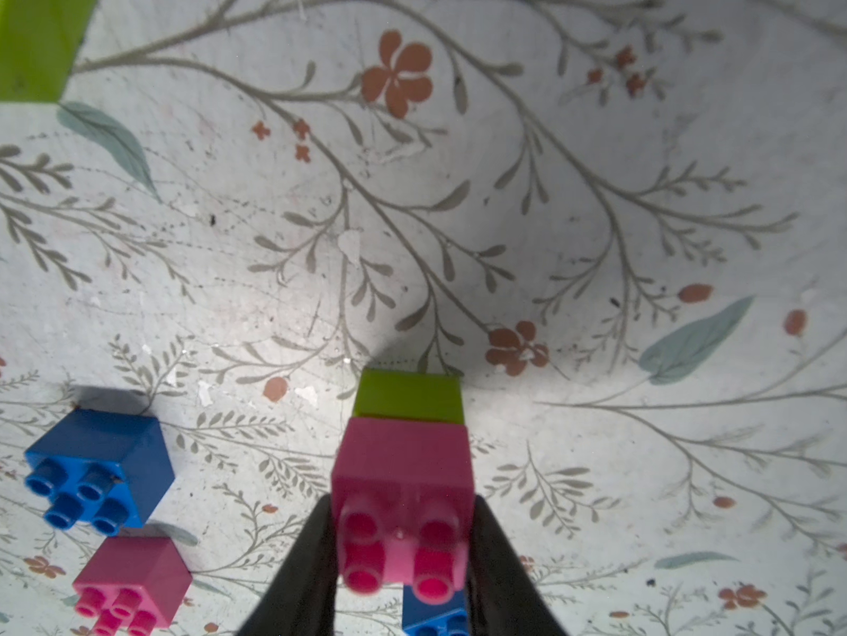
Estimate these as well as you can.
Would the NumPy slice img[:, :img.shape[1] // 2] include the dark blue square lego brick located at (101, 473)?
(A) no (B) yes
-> (B)
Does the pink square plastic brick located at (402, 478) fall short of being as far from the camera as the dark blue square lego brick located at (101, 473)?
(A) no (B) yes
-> (B)
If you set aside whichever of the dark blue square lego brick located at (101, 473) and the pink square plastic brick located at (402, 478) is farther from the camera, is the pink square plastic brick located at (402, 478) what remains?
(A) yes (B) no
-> (A)
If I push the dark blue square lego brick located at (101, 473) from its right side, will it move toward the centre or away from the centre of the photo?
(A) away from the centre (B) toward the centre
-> (A)
